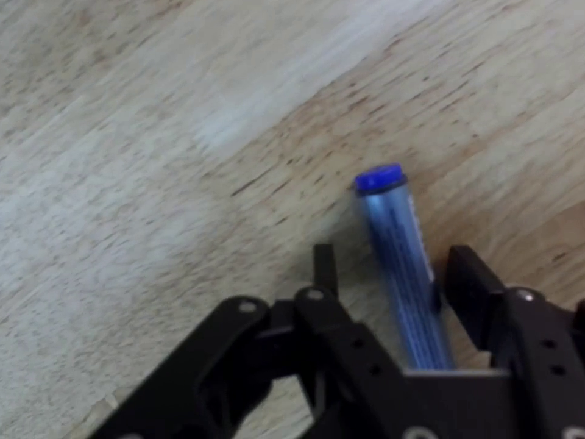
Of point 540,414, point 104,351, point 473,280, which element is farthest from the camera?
point 104,351

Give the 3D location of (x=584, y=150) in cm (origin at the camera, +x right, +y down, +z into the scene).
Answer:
(10.4, -2.5, 15.6)

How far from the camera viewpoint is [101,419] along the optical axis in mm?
200

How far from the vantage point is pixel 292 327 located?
0.119 m

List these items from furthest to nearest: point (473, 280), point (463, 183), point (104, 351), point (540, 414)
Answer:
point (104, 351) > point (463, 183) > point (473, 280) > point (540, 414)

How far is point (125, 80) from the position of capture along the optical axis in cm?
16.8

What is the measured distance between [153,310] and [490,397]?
13.8 cm

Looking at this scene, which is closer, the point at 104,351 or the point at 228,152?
the point at 228,152

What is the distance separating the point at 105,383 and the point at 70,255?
0.058 m

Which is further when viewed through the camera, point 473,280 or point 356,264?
point 356,264

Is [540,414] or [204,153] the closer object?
[540,414]

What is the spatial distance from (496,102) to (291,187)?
3.14 inches

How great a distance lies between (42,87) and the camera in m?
0.172

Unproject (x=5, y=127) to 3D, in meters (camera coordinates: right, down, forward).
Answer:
(-0.109, -0.035, 0.177)

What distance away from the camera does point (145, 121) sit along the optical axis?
170 mm

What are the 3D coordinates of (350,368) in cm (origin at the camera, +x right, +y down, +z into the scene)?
(1.2, 3.0, 8.8)

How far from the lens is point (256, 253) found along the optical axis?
0.177 meters

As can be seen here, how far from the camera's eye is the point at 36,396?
0.201m

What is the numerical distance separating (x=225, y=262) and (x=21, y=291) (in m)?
0.088

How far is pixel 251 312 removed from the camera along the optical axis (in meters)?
0.116

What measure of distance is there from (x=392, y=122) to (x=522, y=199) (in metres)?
0.056

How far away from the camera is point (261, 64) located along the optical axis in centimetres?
16.2

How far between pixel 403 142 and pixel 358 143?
0.016 metres
